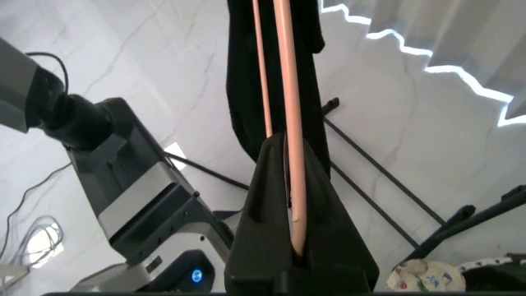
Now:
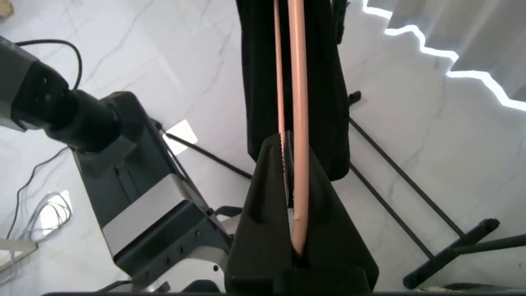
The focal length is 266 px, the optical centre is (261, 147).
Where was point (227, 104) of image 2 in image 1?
[214, 118]
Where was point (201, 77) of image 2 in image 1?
[188, 95]
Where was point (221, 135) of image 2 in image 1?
[209, 147]
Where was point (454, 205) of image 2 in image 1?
[433, 196]
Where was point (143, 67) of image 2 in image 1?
[132, 89]
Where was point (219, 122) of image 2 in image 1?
[207, 135]
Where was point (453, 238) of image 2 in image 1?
[435, 226]
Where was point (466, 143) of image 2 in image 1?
[439, 138]
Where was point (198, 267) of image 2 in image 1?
[186, 239]
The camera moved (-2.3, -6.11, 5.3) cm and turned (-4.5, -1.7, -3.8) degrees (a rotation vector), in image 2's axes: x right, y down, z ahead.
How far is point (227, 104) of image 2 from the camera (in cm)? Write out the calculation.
Match in image 1: (214, 118)
Lens distortion: small
With the camera's turn undone = (214, 118) rotated by (4.5, 1.7, 3.8) degrees = (224, 94)
Disparity in y = 94 - 104 = -10 px
Pixels from centre = 94 - 147 = -53 px
Depth = (focal length * move down - pixels from centre * move ahead) / disparity = (266 * (-6.11) - (-53) * 5.3) / (-10) = (-1625.26 - (-280.9)) / (-10) = -1344.36 / (-10) = 134.4 cm
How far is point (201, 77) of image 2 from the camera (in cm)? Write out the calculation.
Match in image 1: (188, 95)
Lens distortion: small
With the camera's turn undone = (188, 95) rotated by (4.5, 1.7, 3.8) degrees = (199, 69)
Disparity in y = 69 - 77 = -8 px, too small to triangulate
Depth ~ 145.9 cm
